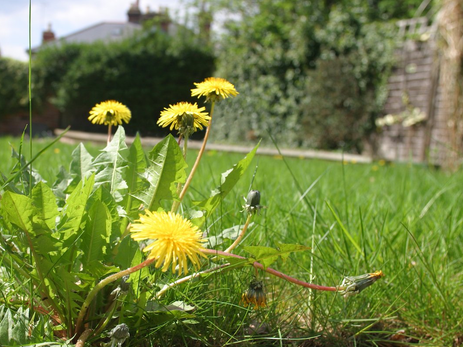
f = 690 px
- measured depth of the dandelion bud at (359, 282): 40 cm
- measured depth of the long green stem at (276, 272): 40 cm
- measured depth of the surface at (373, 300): 49 cm
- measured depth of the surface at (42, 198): 40 cm
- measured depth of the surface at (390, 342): 51 cm
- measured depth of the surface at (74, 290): 41 cm
